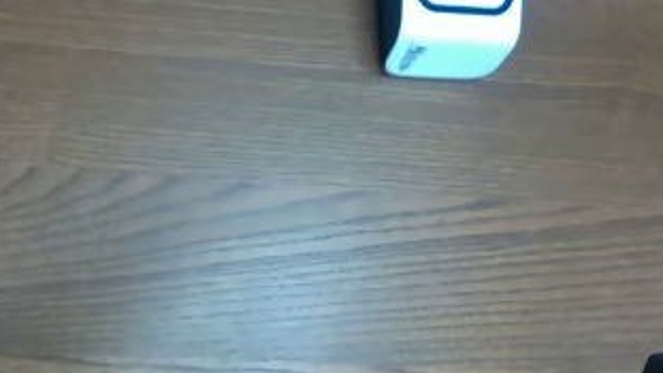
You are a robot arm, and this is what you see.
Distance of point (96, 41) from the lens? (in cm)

The depth is 48.2 centimeters.

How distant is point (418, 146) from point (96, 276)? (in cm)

Around 24.9 centimeters.

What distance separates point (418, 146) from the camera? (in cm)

That's 52.6 centimeters.

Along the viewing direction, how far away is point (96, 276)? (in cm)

Roughly 44.2 centimeters.

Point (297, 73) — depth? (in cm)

It's about 51.6 centimeters away.

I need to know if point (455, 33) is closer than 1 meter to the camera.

yep

